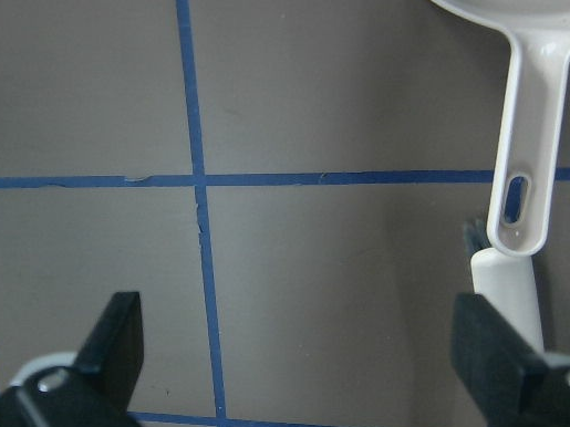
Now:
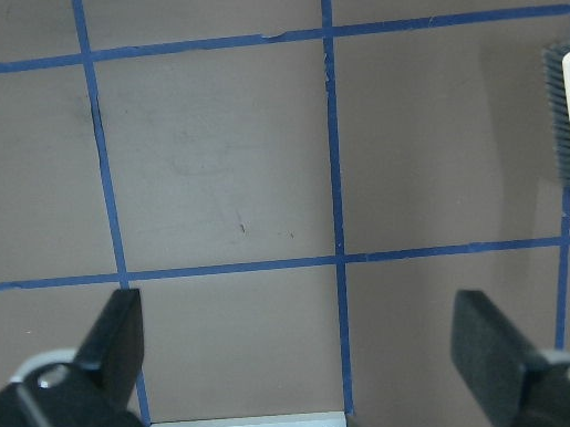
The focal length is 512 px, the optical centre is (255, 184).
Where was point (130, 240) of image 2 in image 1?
[1, 370]
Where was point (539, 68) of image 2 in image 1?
[460, 244]
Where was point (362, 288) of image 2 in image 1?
out of view
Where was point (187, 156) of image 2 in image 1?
[52, 296]
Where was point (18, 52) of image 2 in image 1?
out of view
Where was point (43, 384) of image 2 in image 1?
on the gripper
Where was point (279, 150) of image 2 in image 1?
[149, 301]
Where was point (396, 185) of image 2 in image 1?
[281, 354]
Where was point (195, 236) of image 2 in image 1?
hidden
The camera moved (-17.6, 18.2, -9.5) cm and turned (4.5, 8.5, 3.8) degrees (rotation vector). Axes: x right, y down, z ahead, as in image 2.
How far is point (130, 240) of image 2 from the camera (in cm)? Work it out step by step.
Same point in image 1: (1, 370)
Lens distortion: small
With the camera's turn undone = (1, 370) rotated by (-4.5, -8.5, -3.8) degrees = (-97, 458)
Parallax in x = -97 - 130 = -227 px
Pixels from centre = -97 - 255 = -352 px
Depth = (focal length * move right - pixels from centre * move ahead) / parallax = (512 * (-17.6) - (-352) * (-9.5)) / (-227) = (-9011.2 - 3344) / (-227) = -12355.2 / (-227) = 54.4 cm
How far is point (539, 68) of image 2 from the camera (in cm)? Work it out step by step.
Same point in image 1: (460, 244)
Lens distortion: small
With the camera's turn undone = (460, 244) rotated by (-4.5, -8.5, -3.8) degrees = (383, 271)
Parallax in y = 271 - 68 = 203 px
Pixels from centre = 271 - 184 = 87 px
Depth = (focal length * move down - pixels from centre * move ahead) / parallax = (512 * 18.2 - 87 * (-9.5)) / 203 = (9318.4 - (-826.5)) / 203 = 10144.9 / 203 = 50.0 cm
